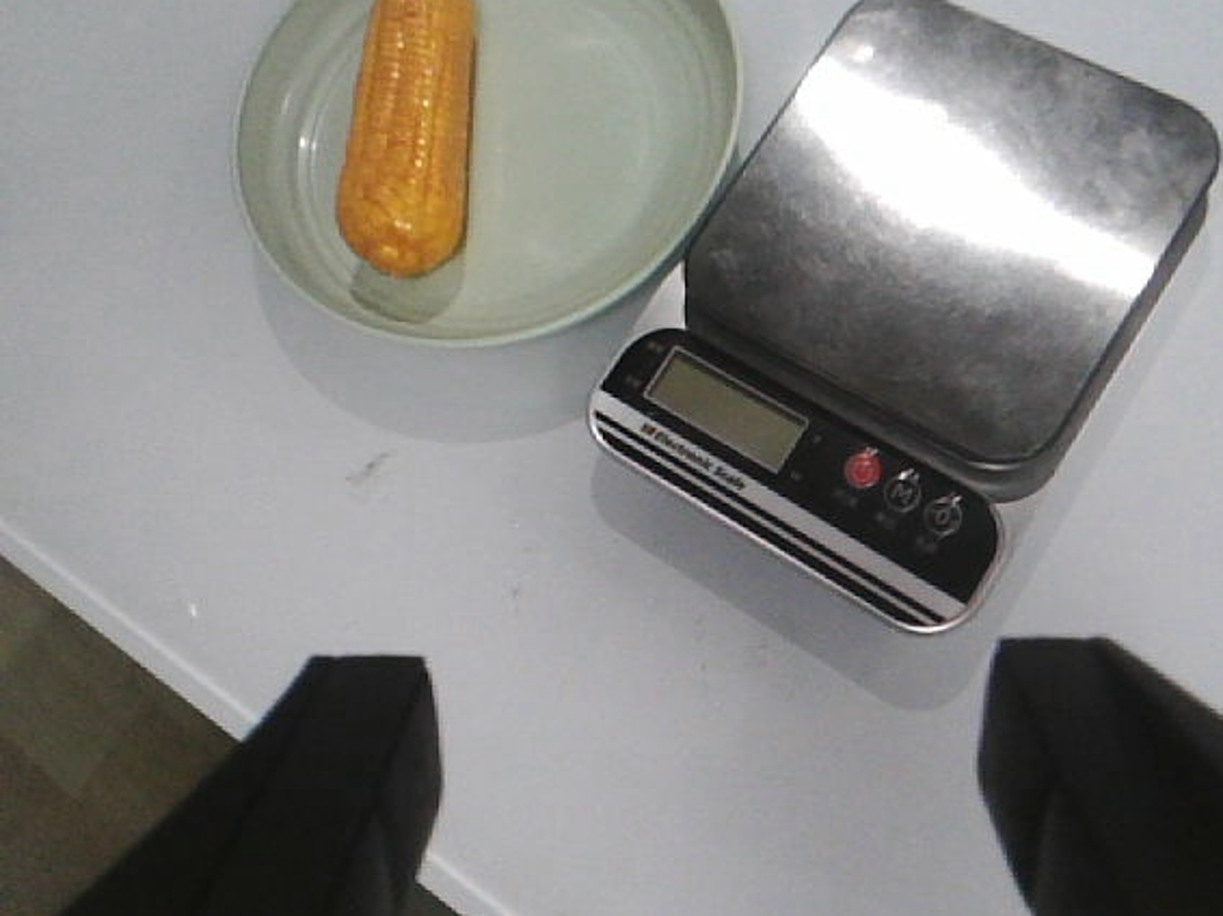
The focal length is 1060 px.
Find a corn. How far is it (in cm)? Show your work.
Pixel: (400, 189)
Edge pixels: (352, 110), (469, 116)
Span in the image = √((469 - 352)² + (116 - 110)²) = 117 px
Physical span ≈ 4.2 cm
Depth = focal length · physical span / span in the image = 1060 · 4.2 / 117 = 38.1 cm
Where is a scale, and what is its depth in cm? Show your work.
Pixel: (876, 351)
Edge pixels: (760, 541), (1054, 50)
Span in the image = √((1054 - 760)² + (541 - 50)²) = 572 px
Physical span ≈ 19.6 cm
Depth = focal length · physical span / span in the image = 1060 · 19.6 / 572 = 36.3 cm
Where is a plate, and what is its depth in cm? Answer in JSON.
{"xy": [608, 55], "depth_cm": 43.1}
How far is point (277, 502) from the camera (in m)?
0.397
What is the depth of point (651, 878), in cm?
33.7
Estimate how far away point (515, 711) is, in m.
0.360
